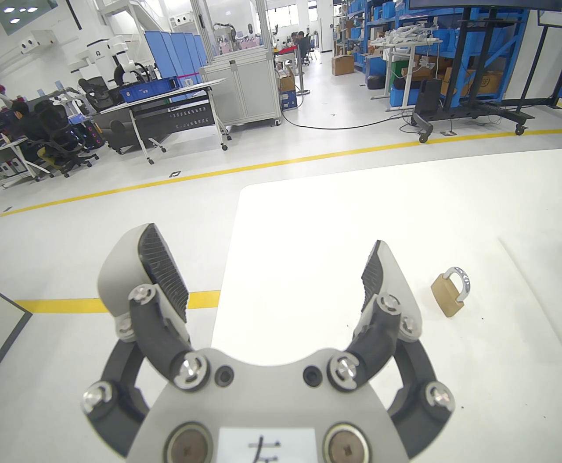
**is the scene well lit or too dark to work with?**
It's brightly lit, with the white surfaces looking close to washed out.

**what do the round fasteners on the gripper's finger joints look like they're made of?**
They look like shiny, silvery metal.

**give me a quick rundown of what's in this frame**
A grey two-fingered gripper is open over a white table with a padlock on the right, and behind it is a bright workshop with desks, office chairs, shelving and yellow floor lines.

**Compare the depth of the spot at pixel 314,90 and the spot at pixel 285,158. Which is farther?**
The spot at pixel 314,90

**In terms of distance from the camera, by what margin does the spot at pixel 86,232 exceed the spot at pixel 294,263? No need to be exact. Say it as you would aloud.**
One hundred fifty centimetres

**Report the depth value at the padlock at pixel 449,293. No need to be exact. Say it as you would aloud.**
Twenty-four centimetres

**The padlock at pixel 449,293 to the spot at pixel 414,270, how far? No need to be exact. Say it as you would aloud.**
Six centimetres

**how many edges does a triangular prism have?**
Nine edges

